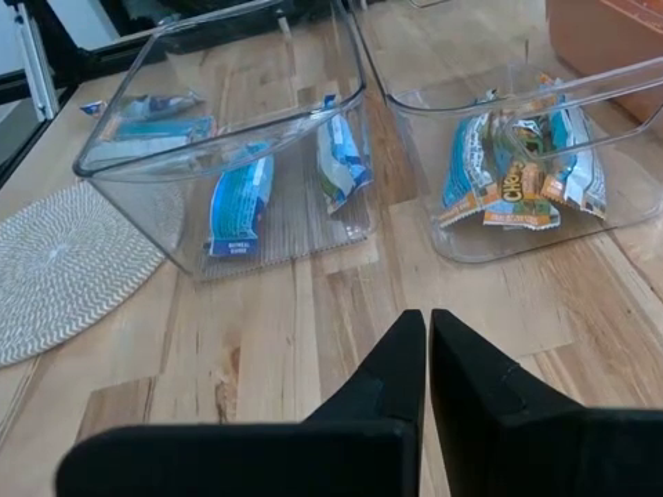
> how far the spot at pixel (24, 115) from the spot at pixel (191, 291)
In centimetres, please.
Best guess: 52.0 cm.
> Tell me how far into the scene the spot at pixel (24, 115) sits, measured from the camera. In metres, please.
It's about 0.650 m away.
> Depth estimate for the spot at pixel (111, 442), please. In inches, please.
Estimated at 1.4 in.
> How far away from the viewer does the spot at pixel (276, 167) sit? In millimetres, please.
The spot at pixel (276, 167) sits about 248 mm away.
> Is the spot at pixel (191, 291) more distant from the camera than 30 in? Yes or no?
no
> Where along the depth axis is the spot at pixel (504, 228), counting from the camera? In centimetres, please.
It's 25.4 cm away.
